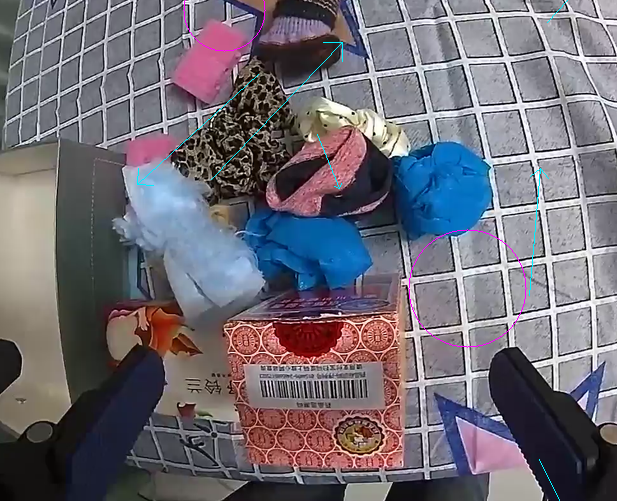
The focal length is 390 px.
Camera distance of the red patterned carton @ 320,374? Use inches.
About 6.4 inches from the camera.
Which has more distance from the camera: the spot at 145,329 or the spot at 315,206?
Farther: the spot at 145,329
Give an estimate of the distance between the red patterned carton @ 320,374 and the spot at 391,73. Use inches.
Roughly 9.5 inches.
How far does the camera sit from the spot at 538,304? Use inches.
10.7 inches from the camera.
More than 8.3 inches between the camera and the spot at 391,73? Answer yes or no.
Yes
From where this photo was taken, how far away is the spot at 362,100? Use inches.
Somewhere near 11.6 inches.
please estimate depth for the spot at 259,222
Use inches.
About 10.3 inches from the camera.
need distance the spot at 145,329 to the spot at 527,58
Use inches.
It comes to 14.8 inches.
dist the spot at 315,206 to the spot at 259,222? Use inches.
About 1.7 inches apart.
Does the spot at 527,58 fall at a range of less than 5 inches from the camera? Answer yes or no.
No
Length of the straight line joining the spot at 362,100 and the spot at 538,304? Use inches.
Roughly 8.5 inches.
